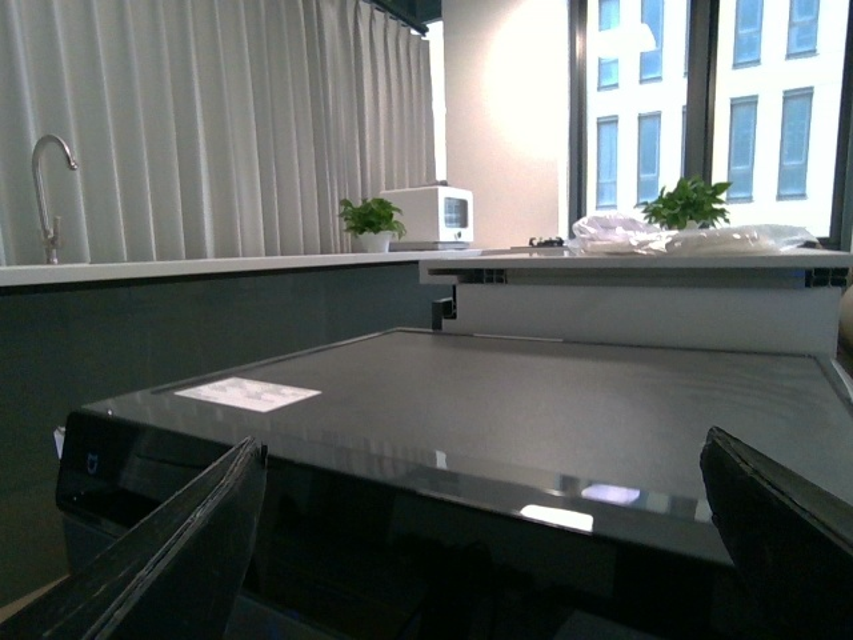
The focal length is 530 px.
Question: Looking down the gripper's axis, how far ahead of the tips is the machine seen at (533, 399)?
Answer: Approximately 0.307 m.

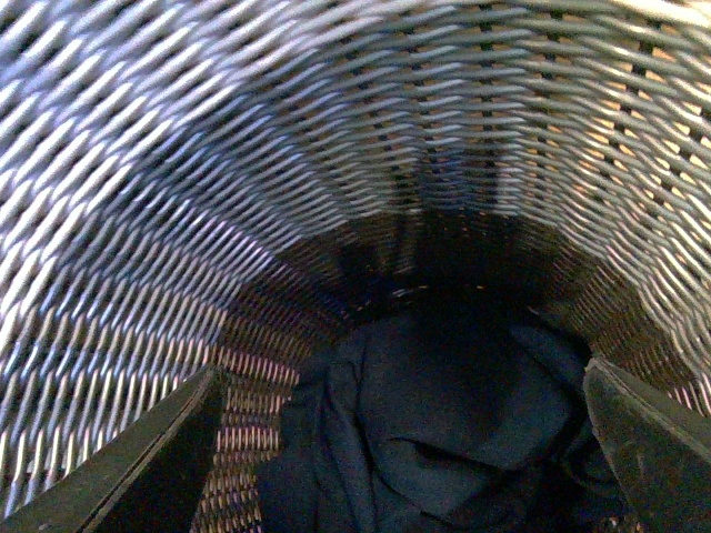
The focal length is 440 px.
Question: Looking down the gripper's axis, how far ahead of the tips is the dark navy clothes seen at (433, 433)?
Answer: Approximately 0.126 m.

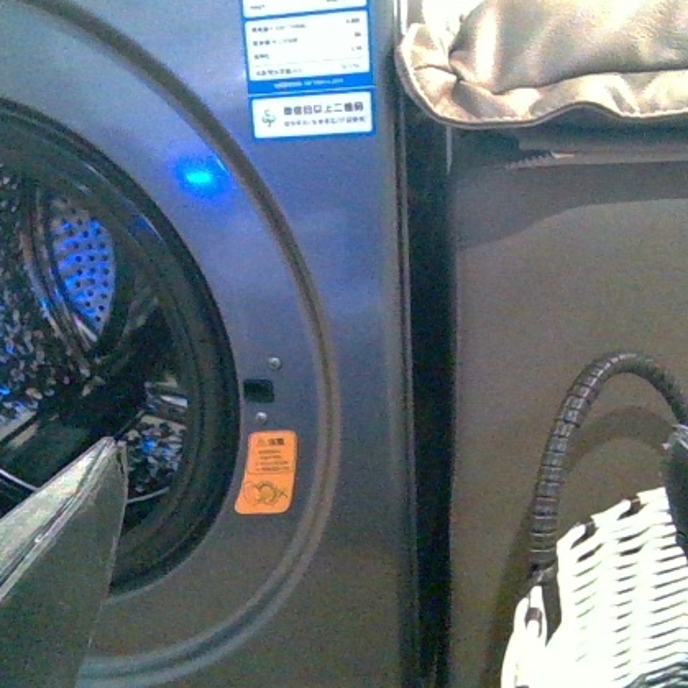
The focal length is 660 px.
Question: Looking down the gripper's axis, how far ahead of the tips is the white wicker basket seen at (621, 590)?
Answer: Approximately 0.134 m.

